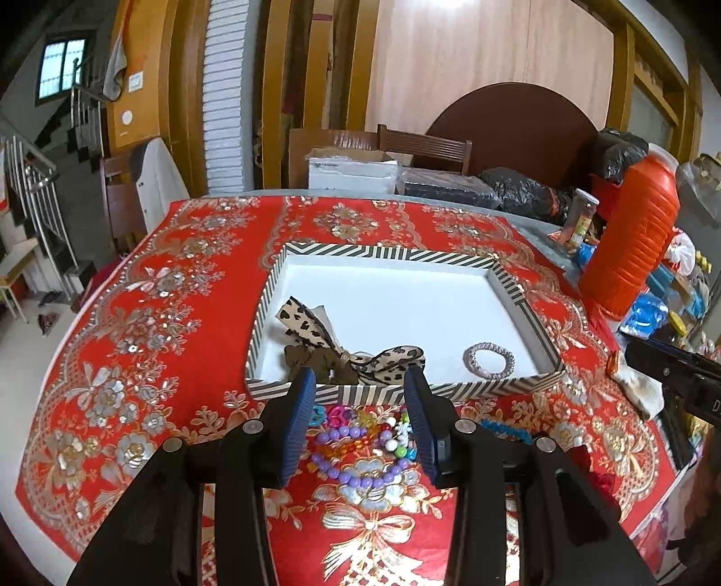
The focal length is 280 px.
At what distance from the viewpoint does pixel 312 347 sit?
0.251 m

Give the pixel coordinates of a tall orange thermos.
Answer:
[631,238]

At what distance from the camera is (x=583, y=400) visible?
25.1 cm

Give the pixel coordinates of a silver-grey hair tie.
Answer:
(488,358)

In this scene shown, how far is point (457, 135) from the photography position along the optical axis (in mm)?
1030

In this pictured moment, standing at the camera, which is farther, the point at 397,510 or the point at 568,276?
the point at 568,276

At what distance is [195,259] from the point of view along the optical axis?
0.398m

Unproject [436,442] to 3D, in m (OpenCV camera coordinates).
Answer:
(0.022, 0.041, 0.071)

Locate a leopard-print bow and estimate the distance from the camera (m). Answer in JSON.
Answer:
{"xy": [315, 333], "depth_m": 0.248}

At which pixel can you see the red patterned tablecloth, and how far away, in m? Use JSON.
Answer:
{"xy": [134, 360], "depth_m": 0.237}

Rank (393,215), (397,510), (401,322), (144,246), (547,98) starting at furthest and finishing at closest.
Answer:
1. (547,98)
2. (393,215)
3. (144,246)
4. (401,322)
5. (397,510)

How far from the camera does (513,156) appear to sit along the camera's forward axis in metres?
1.054

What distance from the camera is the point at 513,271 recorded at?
0.462 meters

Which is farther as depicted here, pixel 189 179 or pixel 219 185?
pixel 219 185

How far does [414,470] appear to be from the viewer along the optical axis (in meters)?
0.197

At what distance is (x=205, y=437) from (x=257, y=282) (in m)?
0.224

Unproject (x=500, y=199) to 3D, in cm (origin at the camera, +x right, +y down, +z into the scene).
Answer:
(48.6, -35.8, 83.1)

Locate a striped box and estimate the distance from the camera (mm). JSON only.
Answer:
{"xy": [517, 288], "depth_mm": 351}

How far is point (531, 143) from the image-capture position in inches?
39.25

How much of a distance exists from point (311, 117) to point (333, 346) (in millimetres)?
1058

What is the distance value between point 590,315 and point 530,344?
0.197m

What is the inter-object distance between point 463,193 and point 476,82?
719mm
